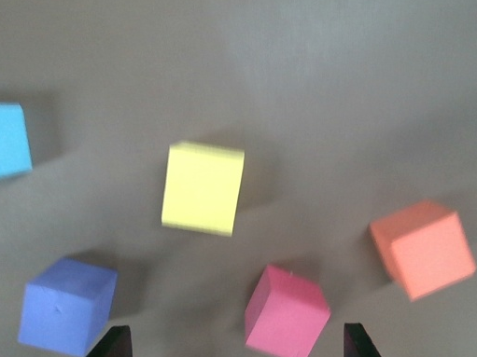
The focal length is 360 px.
1. Estimate the distance between the fingertips and the orange cube at (422, 249). Measure in cm. Round it.
Approximately 21 cm
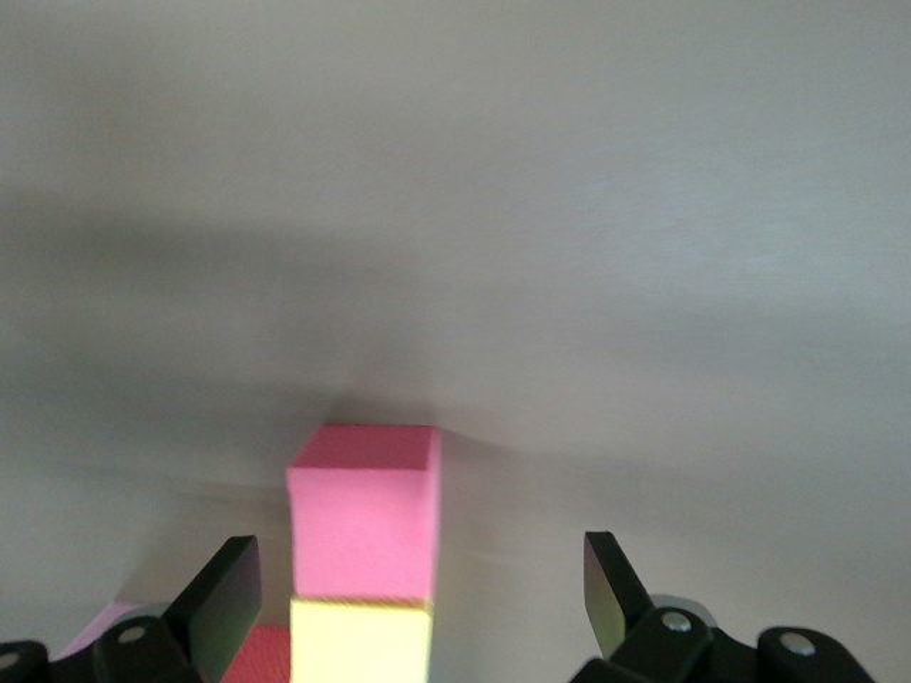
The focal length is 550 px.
2. Estimate the distance between the fingertips and the yellow block at (359, 642). Measure in cm. Round it.
Approximately 11 cm
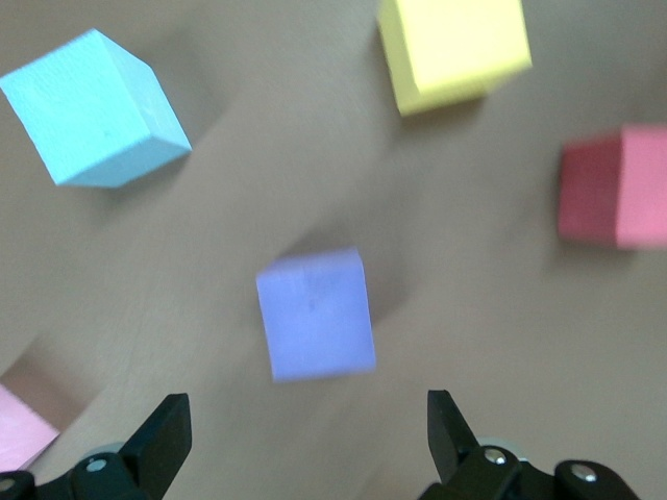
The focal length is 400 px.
3. Estimate the distance between the fingertips and the red cube at (612, 188). Measure in cm. Round it.
Approximately 20 cm
